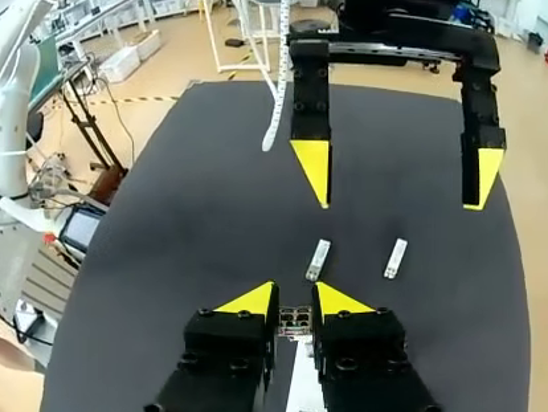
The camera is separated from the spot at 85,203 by 998mm.
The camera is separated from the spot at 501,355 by 227mm.
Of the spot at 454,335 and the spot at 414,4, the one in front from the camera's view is the spot at 414,4.
